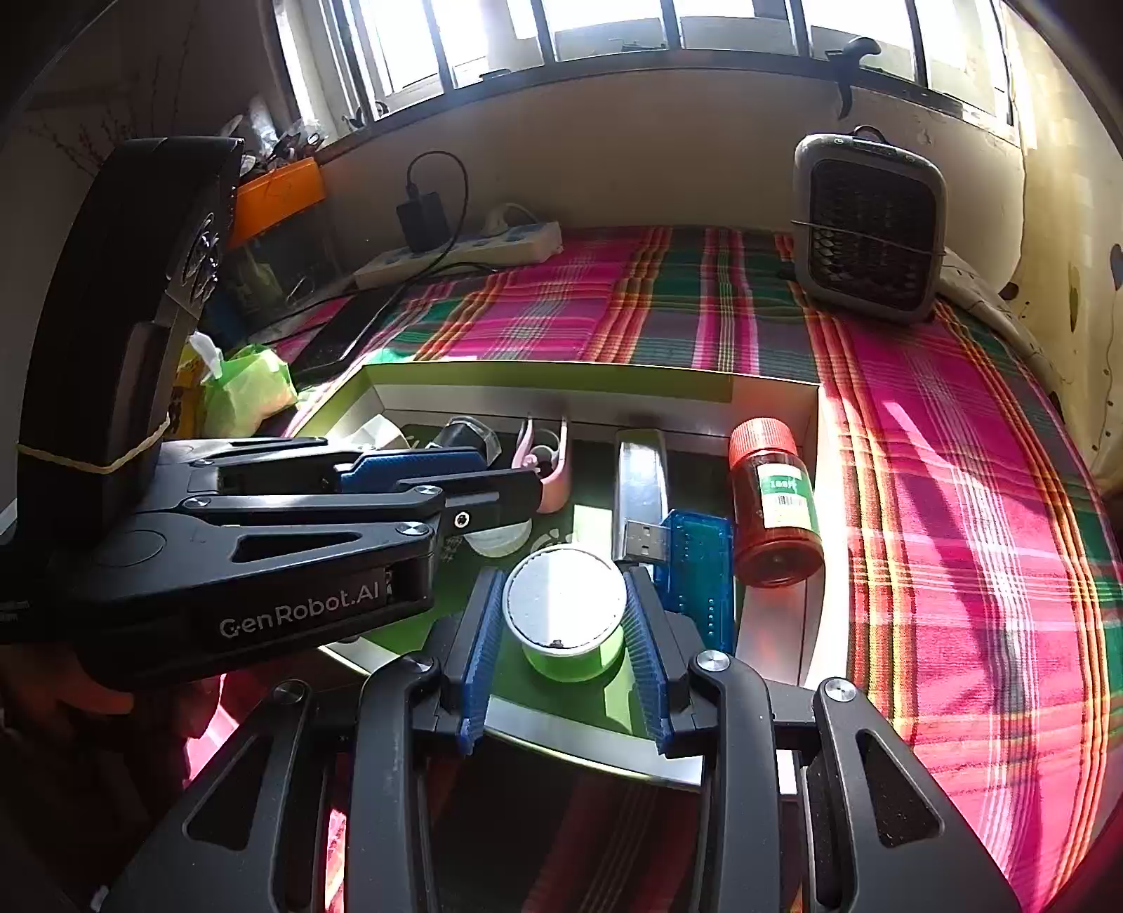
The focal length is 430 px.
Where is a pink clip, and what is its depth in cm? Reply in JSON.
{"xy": [555, 486], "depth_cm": 16.6}
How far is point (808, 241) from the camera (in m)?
0.23
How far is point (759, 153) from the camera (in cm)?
32.1
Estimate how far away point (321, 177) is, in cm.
46.7
